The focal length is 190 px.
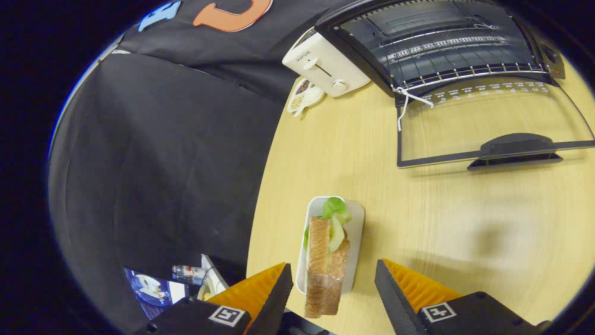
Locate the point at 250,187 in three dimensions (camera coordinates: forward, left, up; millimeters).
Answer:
(950, 236, -109)

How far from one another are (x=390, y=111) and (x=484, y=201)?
0.20 meters

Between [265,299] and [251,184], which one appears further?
[251,184]

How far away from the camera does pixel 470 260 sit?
0.11 m

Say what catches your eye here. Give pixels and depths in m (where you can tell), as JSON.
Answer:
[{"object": "small white tray", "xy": [354, 234], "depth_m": 0.210}, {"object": "white toaster", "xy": [326, 65], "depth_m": 0.299}, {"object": "toaster oven", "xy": [441, 37]}, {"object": "wooden table", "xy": [482, 227], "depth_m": 0.111}, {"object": "sandwich", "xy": [326, 257]}]

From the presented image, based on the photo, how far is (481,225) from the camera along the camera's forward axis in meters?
0.11

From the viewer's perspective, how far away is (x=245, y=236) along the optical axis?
37.73 inches

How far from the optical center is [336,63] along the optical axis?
11.50 inches

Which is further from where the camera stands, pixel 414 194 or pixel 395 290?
pixel 414 194

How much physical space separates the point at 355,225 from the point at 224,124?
0.81m

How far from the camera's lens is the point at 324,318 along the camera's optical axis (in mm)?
199

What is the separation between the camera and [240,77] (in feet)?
2.60

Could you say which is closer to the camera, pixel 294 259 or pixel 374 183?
pixel 374 183

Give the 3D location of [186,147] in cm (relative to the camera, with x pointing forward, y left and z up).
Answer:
(77.8, 50.4, 12.1)

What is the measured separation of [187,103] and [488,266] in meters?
1.03

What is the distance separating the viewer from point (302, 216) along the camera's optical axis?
0.34 metres

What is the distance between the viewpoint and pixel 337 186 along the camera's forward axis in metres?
0.29

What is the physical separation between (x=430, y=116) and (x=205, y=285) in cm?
91.4
